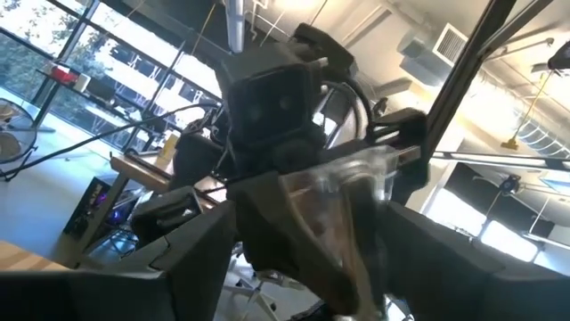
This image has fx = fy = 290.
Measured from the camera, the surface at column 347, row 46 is three hundred seventy-eight centimetres away.
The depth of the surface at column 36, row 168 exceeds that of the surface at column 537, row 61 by forty-six centimetres.
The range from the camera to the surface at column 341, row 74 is twenty-four centimetres.
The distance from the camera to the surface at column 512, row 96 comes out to two hundred fifty centimetres.
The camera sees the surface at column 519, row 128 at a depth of two hundred fifty-nine centimetres.
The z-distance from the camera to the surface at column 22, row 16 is three hundred sixty-six centimetres.
